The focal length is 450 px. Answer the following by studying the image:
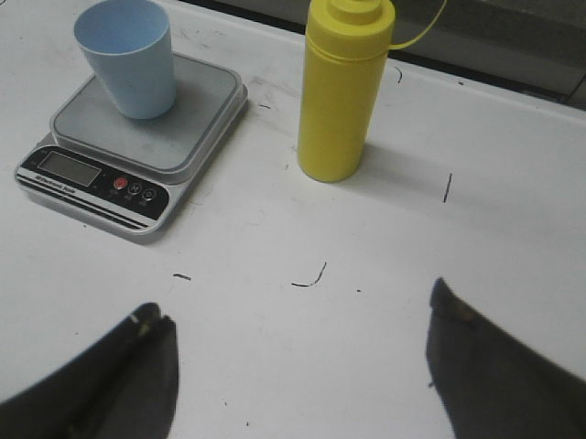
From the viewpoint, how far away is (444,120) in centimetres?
49.9

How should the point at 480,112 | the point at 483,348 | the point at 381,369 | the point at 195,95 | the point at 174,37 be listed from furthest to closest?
the point at 174,37 → the point at 480,112 → the point at 195,95 → the point at 381,369 → the point at 483,348

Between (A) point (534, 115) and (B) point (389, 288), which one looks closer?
(B) point (389, 288)

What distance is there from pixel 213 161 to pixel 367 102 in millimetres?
168

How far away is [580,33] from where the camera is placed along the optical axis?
44.3 centimetres

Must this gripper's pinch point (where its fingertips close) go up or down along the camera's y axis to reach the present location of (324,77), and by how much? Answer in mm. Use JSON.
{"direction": "up", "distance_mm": 131}

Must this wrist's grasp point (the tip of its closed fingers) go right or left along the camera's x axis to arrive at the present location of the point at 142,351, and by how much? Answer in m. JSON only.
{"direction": "left", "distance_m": 0.034}

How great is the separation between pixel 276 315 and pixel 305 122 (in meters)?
0.17

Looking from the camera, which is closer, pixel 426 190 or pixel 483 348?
pixel 483 348

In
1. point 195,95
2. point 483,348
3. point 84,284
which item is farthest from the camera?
point 195,95

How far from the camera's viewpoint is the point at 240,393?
33.5 centimetres

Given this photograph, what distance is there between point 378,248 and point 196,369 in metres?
0.18

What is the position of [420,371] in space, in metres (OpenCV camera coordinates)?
(0.101, 0.126, 0.350)

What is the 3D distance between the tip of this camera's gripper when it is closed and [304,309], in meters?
0.26

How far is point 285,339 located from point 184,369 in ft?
0.26

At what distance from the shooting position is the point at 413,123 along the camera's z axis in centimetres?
49.4

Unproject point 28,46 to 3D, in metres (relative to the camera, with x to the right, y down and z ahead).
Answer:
(-0.306, -0.190, 0.531)

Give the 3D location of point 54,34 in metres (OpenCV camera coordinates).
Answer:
(-0.282, -0.209, 0.545)

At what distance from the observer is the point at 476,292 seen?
389 mm

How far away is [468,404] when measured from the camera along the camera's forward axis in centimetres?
9.3

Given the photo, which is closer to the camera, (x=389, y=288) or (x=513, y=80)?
(x=389, y=288)

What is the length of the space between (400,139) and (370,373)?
9.74 inches

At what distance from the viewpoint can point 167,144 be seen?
409 millimetres

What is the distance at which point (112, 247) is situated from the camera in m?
0.39

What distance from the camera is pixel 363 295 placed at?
382 mm

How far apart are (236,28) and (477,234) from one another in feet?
1.24

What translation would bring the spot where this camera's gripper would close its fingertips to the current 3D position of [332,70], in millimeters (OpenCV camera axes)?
(28, -133, 214)
